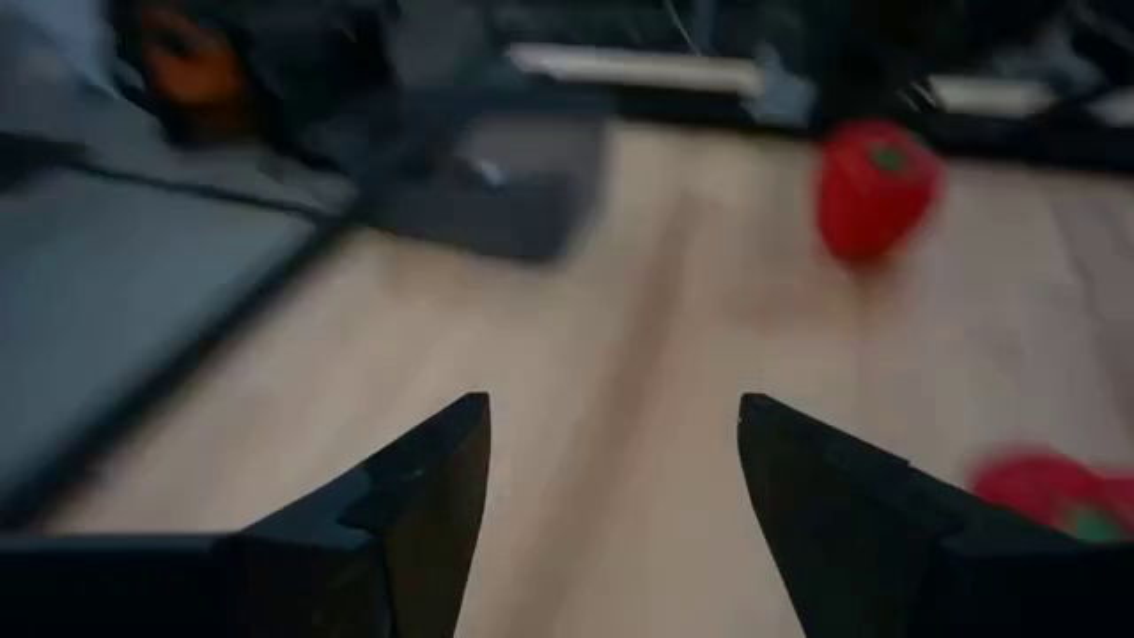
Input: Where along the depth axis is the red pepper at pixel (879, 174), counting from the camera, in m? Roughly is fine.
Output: 0.37 metres
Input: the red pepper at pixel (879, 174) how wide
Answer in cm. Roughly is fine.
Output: 8 centimetres
